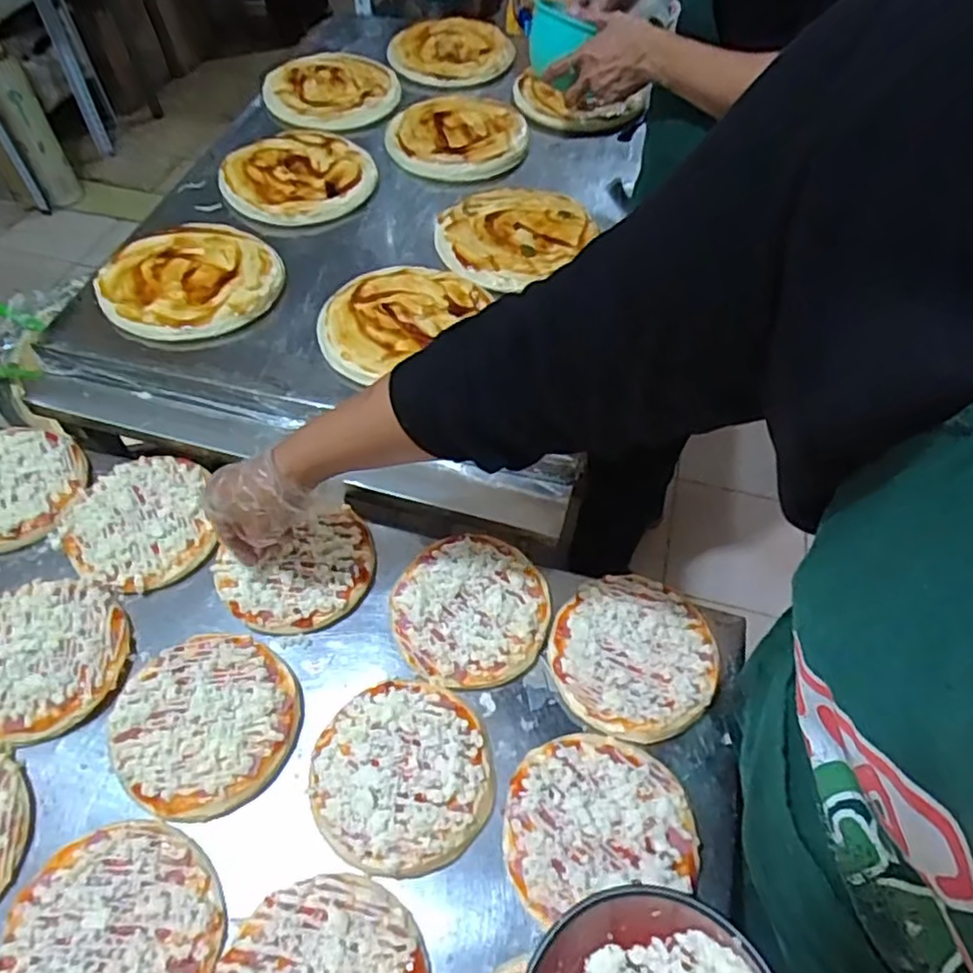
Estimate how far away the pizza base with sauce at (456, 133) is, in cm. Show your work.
Edge pixels: (384, 138), (529, 138)
Actual size ≈ 21.6 cm
Size in the image = 529 − 384 = 145 px
Focal length ≈ 670 px
Depth = focal length × actual size / size in the image = 670 × 21.6 / 145 = 99.8 cm
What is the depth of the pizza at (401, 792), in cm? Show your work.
Edge pixels: (401, 679), (401, 879)
Actual size ≈ 16.4 cm
Size in the image = 879 − 679 = 200 px
Depth = focal length × actual size / size in the image = 670 × 16.4 / 200 = 54.9 cm
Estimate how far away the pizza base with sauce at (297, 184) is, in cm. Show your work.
Edge pixels: (218, 178), (378, 178)
Actual size ≈ 22.2 cm
Size in the image = 378 − 218 = 160 px
Depth = focal length × actual size / size in the image = 670 × 22.2 / 160 = 93.0 cm
